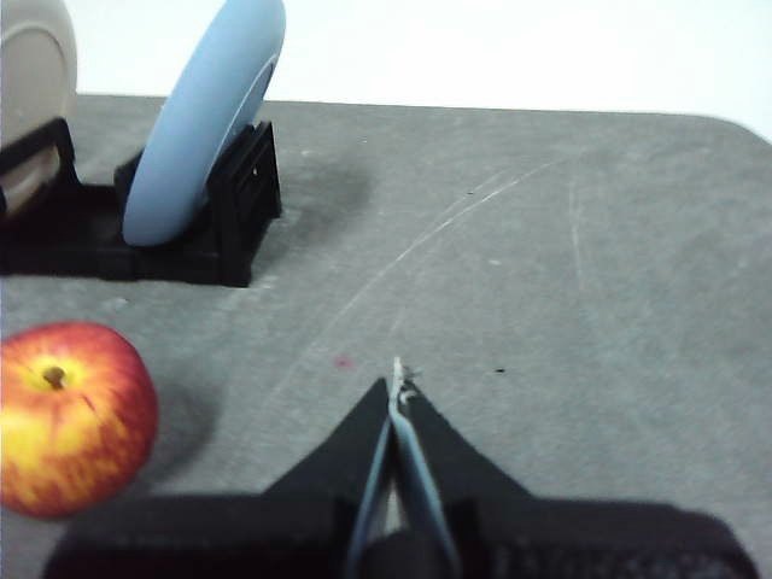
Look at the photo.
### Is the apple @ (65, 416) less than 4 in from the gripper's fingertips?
no

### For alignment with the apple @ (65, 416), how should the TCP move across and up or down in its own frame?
left: 4.7 in; down: 1.6 in

